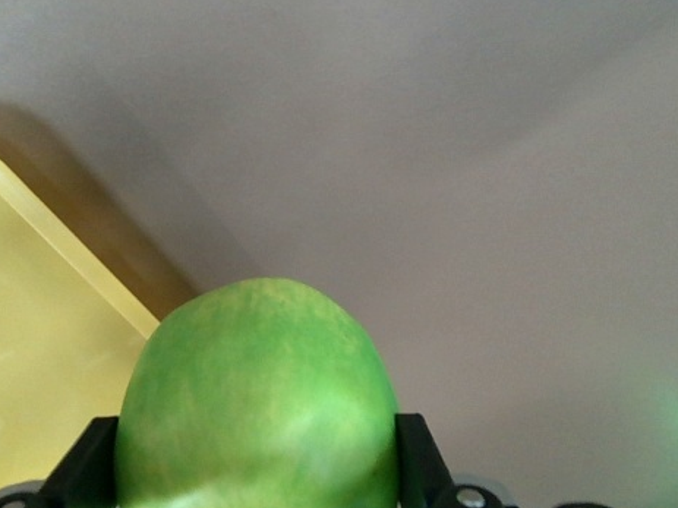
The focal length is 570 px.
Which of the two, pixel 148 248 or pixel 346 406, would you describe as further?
pixel 148 248

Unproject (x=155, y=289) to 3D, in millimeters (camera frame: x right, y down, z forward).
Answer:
(-114, 22, 347)

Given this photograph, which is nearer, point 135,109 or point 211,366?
point 211,366

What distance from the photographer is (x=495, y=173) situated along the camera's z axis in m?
0.34

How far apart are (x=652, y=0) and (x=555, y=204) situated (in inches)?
4.74

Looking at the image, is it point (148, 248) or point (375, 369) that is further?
point (148, 248)

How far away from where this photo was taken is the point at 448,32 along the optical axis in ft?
0.95

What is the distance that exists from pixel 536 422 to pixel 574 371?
0.184 feet

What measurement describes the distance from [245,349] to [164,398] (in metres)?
0.02

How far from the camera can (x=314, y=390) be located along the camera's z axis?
13.5cm

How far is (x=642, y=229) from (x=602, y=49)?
12.8 centimetres

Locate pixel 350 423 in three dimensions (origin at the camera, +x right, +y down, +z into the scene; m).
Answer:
(0.003, 0.040, 0.135)

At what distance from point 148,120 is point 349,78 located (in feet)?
0.36

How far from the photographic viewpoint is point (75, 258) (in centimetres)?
29.4

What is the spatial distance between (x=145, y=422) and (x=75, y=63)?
211mm

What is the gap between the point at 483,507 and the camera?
0.362ft

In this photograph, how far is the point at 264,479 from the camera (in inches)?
4.93

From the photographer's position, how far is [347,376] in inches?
5.65

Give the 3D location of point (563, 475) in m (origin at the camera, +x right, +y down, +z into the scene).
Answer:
(0.191, 0.189, 0.507)

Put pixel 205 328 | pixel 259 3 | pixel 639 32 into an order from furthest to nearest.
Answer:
1. pixel 639 32
2. pixel 259 3
3. pixel 205 328

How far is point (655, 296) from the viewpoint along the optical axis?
41.1cm

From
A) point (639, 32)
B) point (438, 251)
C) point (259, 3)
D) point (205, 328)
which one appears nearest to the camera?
point (205, 328)

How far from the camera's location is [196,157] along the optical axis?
0.31m
